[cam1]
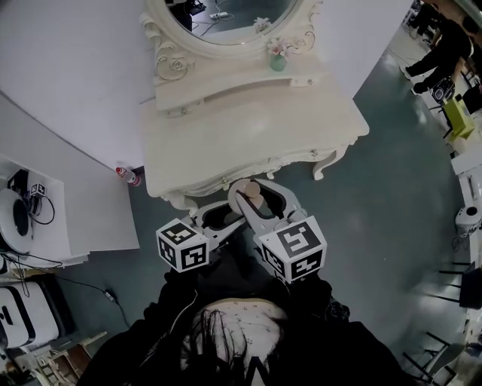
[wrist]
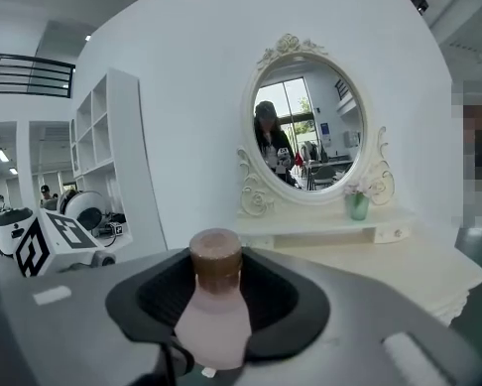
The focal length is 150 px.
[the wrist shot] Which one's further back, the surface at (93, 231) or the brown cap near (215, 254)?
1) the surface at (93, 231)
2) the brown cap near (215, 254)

1)

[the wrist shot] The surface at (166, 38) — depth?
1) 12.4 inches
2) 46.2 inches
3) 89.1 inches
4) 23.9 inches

4)

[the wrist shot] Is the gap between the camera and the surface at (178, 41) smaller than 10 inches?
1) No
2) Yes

1)

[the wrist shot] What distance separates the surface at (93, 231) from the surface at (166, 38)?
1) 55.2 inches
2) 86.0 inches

1)

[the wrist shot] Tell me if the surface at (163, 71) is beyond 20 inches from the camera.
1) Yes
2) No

1)

